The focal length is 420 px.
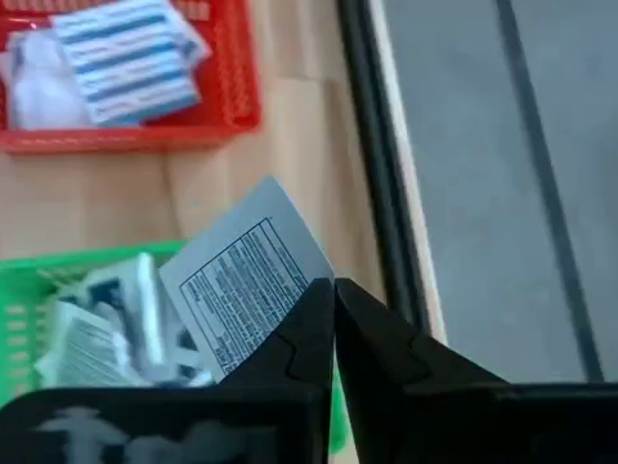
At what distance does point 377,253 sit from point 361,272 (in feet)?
0.061

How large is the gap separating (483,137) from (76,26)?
1419 millimetres

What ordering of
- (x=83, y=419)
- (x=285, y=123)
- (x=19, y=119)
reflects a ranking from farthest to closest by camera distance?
(x=285, y=123), (x=19, y=119), (x=83, y=419)

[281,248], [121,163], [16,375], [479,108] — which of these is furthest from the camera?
[479,108]

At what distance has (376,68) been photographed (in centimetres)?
30.1

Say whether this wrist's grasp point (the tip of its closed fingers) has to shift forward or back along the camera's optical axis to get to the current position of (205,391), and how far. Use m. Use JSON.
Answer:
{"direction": "back", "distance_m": 0.073}

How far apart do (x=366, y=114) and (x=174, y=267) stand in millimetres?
213

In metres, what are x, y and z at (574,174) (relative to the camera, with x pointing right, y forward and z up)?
(0.965, 1.523, 0.208)

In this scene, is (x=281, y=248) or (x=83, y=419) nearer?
(x=83, y=419)

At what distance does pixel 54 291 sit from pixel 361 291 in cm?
18.3

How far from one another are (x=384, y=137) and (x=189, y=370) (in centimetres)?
19.5

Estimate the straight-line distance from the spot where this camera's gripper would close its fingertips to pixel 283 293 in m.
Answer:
0.017

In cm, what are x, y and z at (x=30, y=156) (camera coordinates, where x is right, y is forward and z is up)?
(-16.2, 23.9, 4.4)

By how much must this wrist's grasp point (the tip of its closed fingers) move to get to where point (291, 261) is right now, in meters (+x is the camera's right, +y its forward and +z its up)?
(-0.014, 0.005, 0.011)

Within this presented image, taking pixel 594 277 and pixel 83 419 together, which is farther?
pixel 594 277

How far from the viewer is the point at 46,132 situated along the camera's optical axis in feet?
0.646

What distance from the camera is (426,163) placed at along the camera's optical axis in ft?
4.427

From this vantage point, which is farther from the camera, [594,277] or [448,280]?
[594,277]

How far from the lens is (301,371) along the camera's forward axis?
6.1 centimetres

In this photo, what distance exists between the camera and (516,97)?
1508 millimetres

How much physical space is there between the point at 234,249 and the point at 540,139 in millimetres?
1657

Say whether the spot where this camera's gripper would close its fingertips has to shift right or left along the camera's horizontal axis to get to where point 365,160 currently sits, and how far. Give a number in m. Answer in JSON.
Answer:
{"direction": "right", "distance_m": 0.031}

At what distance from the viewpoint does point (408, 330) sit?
76mm

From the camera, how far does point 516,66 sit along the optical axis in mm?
1536

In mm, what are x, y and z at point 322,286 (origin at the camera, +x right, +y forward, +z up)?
(3, 99, -13)

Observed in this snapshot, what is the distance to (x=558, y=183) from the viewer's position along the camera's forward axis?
1.490 metres

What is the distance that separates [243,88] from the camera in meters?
0.240
